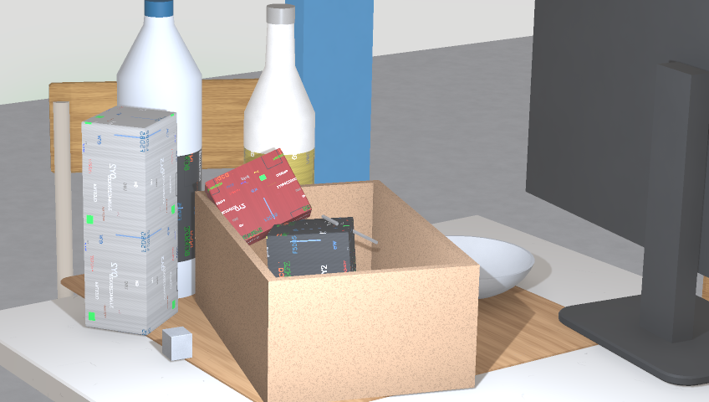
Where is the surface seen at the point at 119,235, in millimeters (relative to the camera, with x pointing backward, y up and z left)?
(-1824, -34, 231)

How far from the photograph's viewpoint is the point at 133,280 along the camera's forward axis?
1.83 meters

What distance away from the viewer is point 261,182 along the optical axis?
1.87 meters

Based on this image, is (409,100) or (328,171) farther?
(409,100)

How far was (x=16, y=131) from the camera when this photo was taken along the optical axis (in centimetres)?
633.4

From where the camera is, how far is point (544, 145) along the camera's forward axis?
6.705 ft

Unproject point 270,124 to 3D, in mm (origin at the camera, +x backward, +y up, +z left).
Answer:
(-1936, 80, 88)

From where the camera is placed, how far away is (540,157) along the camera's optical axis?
205.4 cm

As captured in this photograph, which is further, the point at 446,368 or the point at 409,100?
the point at 409,100

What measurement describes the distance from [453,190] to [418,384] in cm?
404.2

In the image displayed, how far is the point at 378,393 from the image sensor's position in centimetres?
170.1

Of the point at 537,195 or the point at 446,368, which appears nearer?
the point at 446,368

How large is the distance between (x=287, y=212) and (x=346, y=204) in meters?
0.11

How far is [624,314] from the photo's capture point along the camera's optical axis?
190.6 centimetres

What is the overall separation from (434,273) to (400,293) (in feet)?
0.12

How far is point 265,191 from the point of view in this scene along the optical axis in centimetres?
187.0

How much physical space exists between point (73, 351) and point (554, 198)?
0.57 meters
